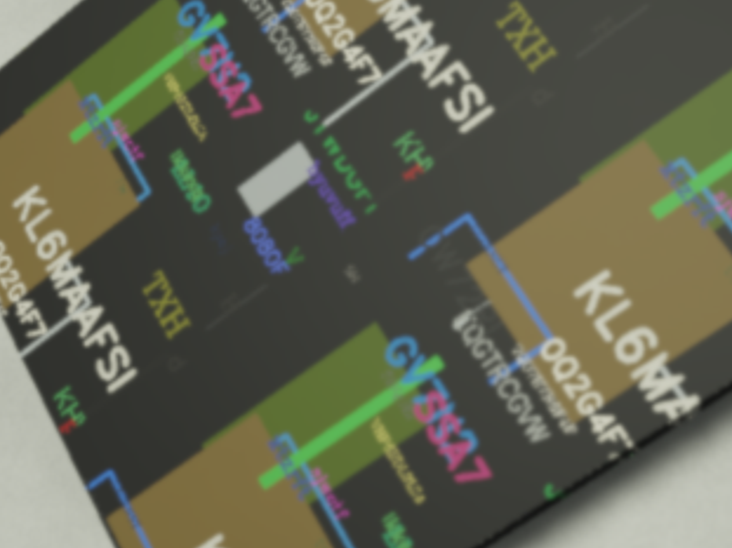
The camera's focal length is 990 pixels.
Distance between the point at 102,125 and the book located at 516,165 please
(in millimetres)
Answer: About 74 millimetres
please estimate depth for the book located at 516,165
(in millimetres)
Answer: About 150 millimetres
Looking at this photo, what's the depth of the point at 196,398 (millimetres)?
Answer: About 160 millimetres
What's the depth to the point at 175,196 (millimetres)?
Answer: About 169 millimetres
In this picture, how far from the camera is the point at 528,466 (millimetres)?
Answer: About 139 millimetres
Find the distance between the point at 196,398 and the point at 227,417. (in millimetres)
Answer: About 6 millimetres
